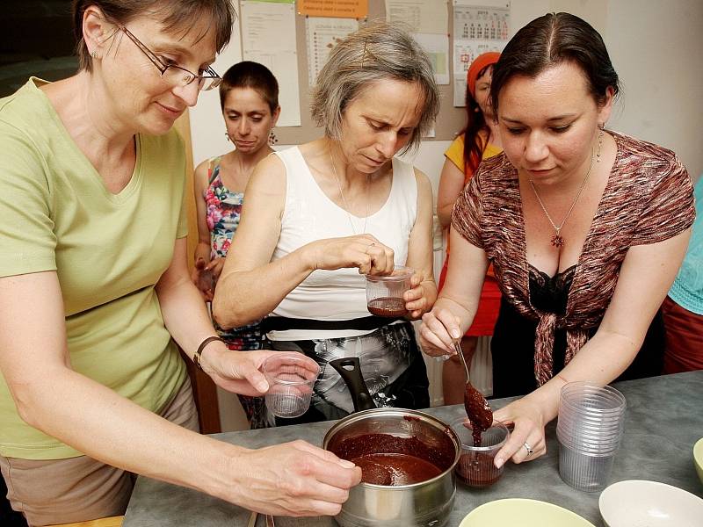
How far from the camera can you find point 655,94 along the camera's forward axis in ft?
11.1

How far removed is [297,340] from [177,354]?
1.09 ft

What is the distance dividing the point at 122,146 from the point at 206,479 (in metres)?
0.77

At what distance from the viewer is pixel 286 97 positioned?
9.11ft

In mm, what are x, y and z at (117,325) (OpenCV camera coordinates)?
(-552, 146, 1269)

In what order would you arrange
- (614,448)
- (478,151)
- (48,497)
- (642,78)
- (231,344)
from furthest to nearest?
(642,78) → (478,151) → (231,344) → (48,497) → (614,448)

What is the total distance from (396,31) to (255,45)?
137cm

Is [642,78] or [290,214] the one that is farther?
[642,78]

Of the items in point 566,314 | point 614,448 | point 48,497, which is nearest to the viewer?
point 614,448

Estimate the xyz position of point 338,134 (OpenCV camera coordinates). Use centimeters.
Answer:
(-4, -37, 157)

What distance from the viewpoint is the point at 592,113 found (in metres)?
1.25

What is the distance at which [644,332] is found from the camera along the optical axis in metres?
1.31

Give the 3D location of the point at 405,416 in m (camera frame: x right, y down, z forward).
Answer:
(0.10, 0.30, 1.04)

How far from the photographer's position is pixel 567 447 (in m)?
1.04

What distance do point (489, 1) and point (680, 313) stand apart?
6.36 feet

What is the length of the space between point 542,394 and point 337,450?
0.51m

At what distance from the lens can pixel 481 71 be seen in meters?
2.79

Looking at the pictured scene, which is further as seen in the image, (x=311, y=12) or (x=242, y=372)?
(x=311, y=12)

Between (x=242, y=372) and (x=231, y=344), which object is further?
(x=231, y=344)

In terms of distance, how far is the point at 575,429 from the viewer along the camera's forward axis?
1029 millimetres

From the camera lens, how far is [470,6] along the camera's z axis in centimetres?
297

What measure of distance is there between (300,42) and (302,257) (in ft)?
5.79

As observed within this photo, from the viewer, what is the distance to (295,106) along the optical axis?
2.80m
